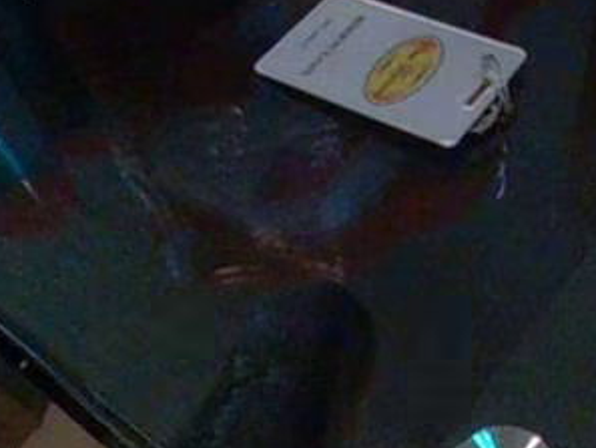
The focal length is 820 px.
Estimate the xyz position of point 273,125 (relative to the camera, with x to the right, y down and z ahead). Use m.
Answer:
(-0.008, -0.033, 0.285)

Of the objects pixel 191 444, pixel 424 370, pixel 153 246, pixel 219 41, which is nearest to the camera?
pixel 191 444

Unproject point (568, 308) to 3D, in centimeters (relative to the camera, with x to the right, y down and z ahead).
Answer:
(7.9, 2.5, 22.7)

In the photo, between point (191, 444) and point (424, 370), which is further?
point (424, 370)

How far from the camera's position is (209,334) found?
0.244 m

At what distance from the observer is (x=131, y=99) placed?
30.5cm

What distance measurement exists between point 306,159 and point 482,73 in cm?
6.7

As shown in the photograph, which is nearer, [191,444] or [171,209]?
[191,444]

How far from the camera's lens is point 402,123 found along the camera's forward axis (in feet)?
0.868

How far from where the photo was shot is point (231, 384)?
74mm

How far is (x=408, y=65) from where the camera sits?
28.0 cm

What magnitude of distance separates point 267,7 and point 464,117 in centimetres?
10.1

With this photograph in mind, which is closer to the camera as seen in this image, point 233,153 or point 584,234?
point 584,234

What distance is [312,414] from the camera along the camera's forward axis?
7.1 centimetres

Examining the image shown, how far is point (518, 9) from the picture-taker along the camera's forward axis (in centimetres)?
29.7

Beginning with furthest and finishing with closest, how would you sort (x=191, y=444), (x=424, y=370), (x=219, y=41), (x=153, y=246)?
(x=219, y=41), (x=153, y=246), (x=424, y=370), (x=191, y=444)

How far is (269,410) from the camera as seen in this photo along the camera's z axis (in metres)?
0.069

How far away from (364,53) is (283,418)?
23.5 centimetres

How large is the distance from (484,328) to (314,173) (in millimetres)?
79

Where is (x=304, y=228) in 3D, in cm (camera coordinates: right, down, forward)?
(0.2, 0.2, 25.9)

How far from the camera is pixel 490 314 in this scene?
230 mm

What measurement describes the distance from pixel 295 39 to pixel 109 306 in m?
0.118
